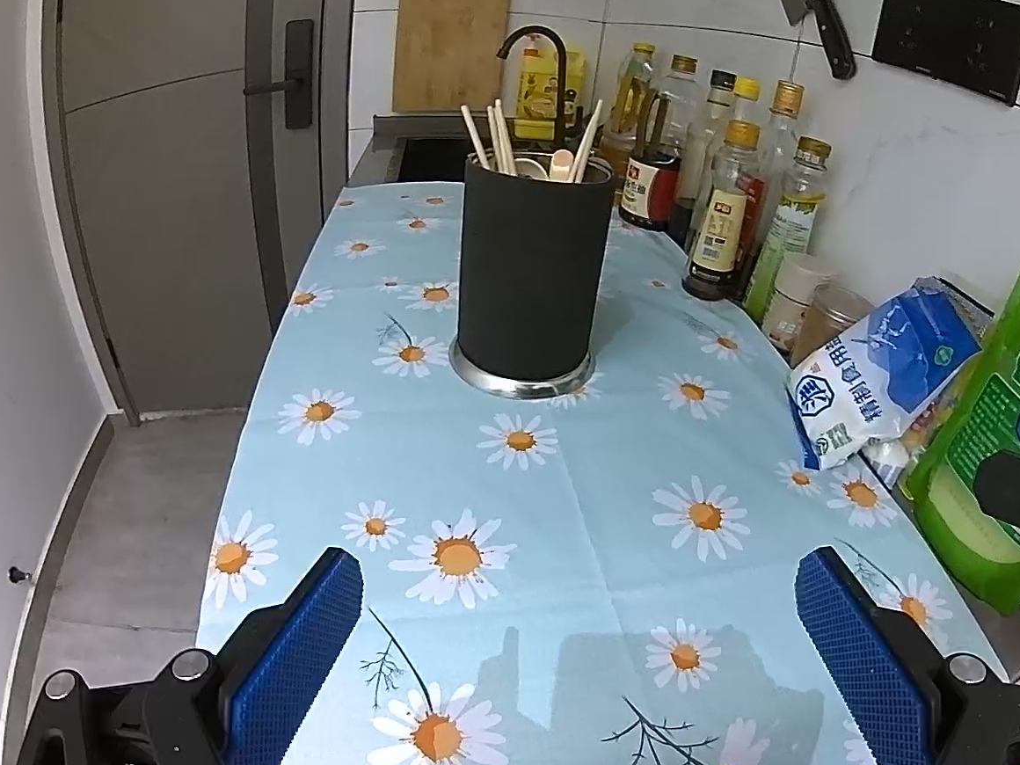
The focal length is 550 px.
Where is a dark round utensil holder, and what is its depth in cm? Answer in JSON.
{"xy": [534, 237], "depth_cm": 33.8}
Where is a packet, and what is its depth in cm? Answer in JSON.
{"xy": [861, 389], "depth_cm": 39.9}
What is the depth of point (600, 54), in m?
1.13
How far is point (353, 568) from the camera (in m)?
0.10
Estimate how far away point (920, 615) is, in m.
0.28
